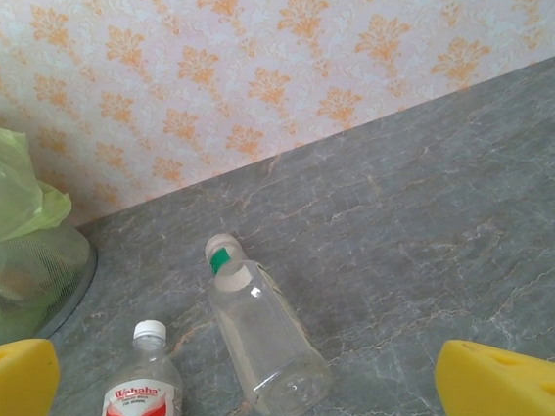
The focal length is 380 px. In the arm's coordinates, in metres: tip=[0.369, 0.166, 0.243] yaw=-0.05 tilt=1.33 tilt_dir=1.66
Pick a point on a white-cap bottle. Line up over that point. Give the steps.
White-cap bottle: pixel (144, 407)
Spot straight below the gripper: below the picture
Offset right in the picture: about -0.189 m
Offset up in the picture: about 0.080 m
Picture right, in the arm's axes = (cos(yaw), sin(yaw)) = (cos(-0.05), sin(-0.05)) = (0.999, -0.050)
Picture up, in the arm's axes = (-sin(yaw), cos(yaw)) = (0.050, 0.999)
Move = offset right * picture right + offset up * picture up = -0.189 * (0.999, -0.050) + 0.080 * (0.050, 0.999) = (-0.185, 0.089) m
Target = tip + move = (0.369, 0.166) + (-0.185, 0.089) = (0.184, 0.255) m
Length of the move = sqrt((-0.185)^2 + 0.089^2) = 0.205 m
Lined up already (within 0.02 m)? 0.205 >= 0.02, so no
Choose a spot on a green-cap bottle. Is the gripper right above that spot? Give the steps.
Green-cap bottle: pixel (266, 346)
Spot straight below the gripper: below the picture
Offset right in the picture: about -0.072 m
Offset up in the picture: about 0.099 m
Picture right, in the arm's axes = (cos(yaw), sin(yaw)) = (cos(-0.05), sin(-0.05)) = (0.999, -0.050)
Picture up, in the arm's axes = (-sin(yaw), cos(yaw)) = (0.050, 0.999)
Move = offset right * picture right + offset up * picture up = -0.072 * (0.999, -0.050) + 0.099 * (0.050, 0.999) = (-0.067, 0.103) m
Target = tip + move = (0.369, 0.166) + (-0.067, 0.103) = (0.302, 0.269) m
Length of the move = sqrt((-0.067)^2 + 0.103^2) = 0.123 m
Lined up (within 0.02 m)? 0.123 >= 0.02, so no
